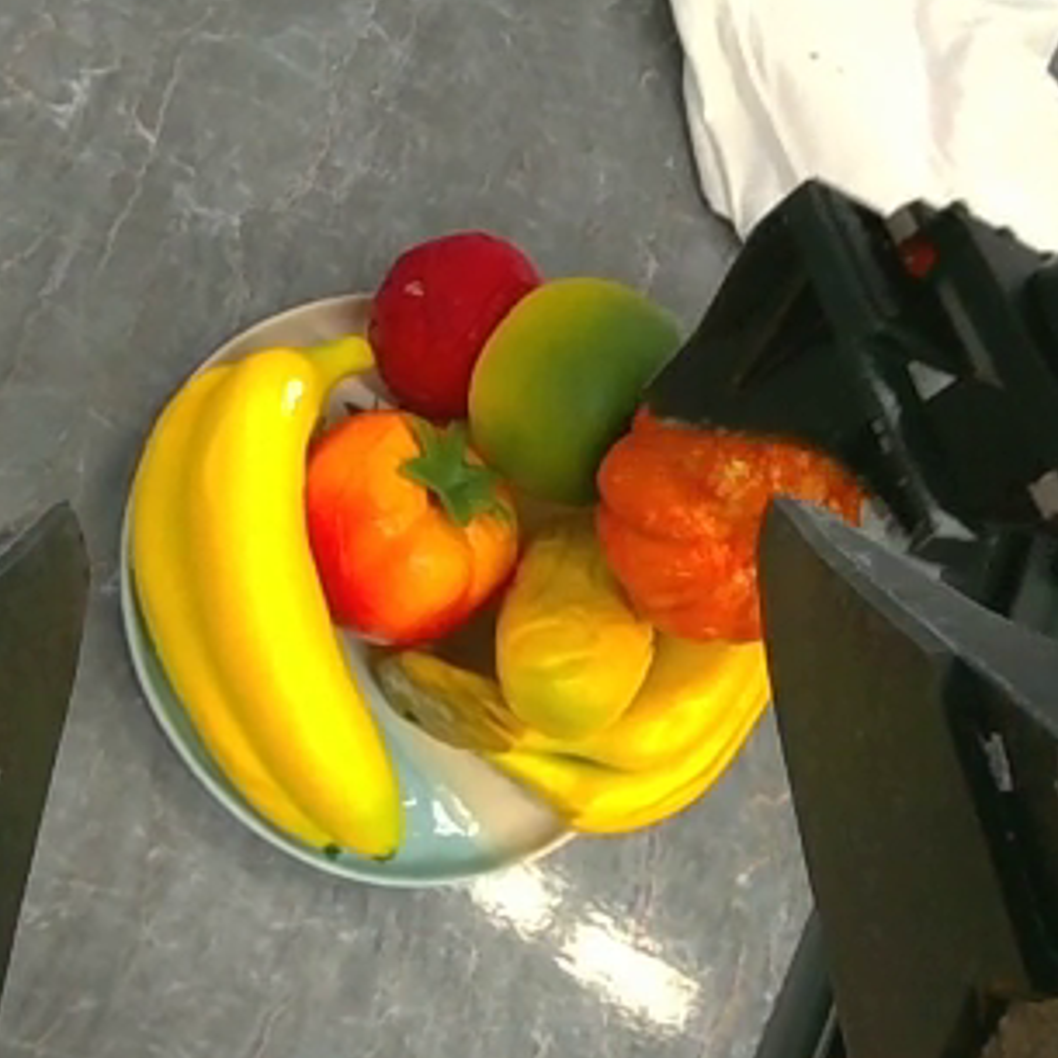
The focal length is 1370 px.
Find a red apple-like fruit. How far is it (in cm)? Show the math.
Position in the image: (449, 310)
Opposite edges: (381, 282), (488, 341)
Span in the image = √((488 - 381)² + (341 - 282)²) = 122 px
Physical span ≈ 4.3 cm
Distance = focal length · physical span / span in the image = 1370 · 4.3 / 122 = 48.3 cm
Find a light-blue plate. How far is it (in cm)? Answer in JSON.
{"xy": [466, 848], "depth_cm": 45.6}
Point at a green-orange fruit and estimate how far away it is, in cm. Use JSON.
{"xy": [570, 379], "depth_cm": 41.7}
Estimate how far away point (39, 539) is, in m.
0.134
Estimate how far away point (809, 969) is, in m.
0.502
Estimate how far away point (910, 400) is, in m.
0.306
